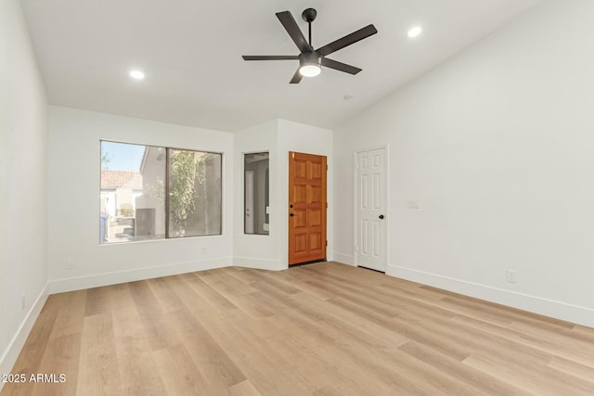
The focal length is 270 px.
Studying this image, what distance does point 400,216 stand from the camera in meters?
4.50

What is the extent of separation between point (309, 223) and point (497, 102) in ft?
11.4

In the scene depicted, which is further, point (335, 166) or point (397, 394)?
point (335, 166)

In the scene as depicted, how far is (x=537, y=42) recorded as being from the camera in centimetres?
313

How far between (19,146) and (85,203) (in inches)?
75.4

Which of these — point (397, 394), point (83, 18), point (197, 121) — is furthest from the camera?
point (197, 121)

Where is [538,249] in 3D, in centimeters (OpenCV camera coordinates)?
(281, 60, 310)

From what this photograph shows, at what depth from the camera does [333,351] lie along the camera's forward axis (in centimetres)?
229

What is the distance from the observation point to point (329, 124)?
217 inches

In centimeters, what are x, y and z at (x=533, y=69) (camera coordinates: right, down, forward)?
(279, -153, 316)

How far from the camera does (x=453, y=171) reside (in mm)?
3828

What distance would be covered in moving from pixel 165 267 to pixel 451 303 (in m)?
4.35

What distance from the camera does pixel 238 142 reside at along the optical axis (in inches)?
208

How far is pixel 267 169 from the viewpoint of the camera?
511 centimetres

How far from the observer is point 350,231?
17.6 ft

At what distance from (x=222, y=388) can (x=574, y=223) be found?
3.80m

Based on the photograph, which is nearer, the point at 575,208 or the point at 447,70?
the point at 575,208

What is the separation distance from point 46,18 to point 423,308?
4.86 metres

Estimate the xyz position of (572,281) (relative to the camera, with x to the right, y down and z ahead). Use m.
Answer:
(2.96, 0.90, 2.87)

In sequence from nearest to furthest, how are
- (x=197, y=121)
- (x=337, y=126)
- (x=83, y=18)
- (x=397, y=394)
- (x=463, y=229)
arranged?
(x=397, y=394)
(x=83, y=18)
(x=463, y=229)
(x=197, y=121)
(x=337, y=126)

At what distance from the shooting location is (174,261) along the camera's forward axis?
183 inches

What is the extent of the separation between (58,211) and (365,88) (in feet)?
16.1

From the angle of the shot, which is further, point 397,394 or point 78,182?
point 78,182
